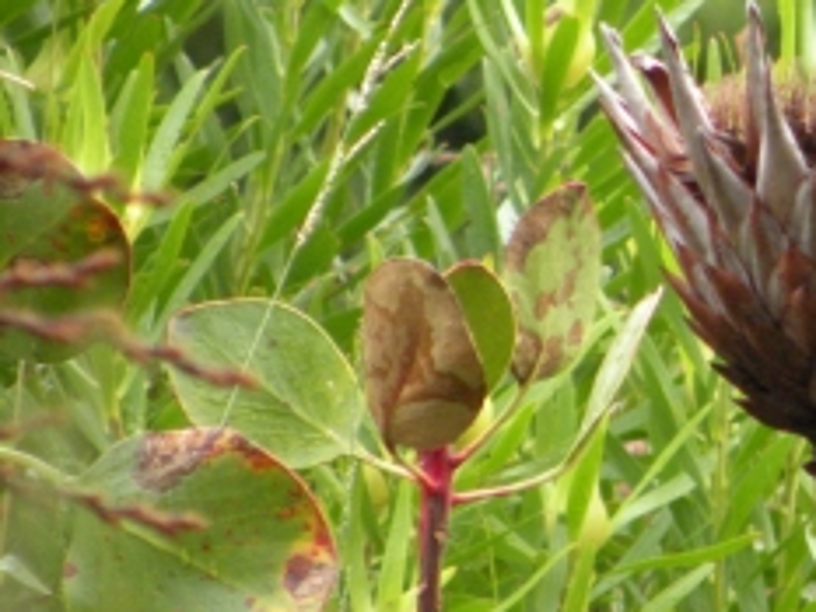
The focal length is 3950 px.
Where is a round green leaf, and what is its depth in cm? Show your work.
Position in the image: (204, 561)
Edges: (71, 526), (330, 582)
Apparent size = sqrt((330 - 71)**2 + (582 - 526)**2) = 265 px
True size ~ 6.6 cm
Distance = focal length * true size / apparent size = 3950 * 6.6 / 265 = 98.4 cm
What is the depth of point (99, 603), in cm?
99.1
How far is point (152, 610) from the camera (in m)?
0.987
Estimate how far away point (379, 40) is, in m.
1.180
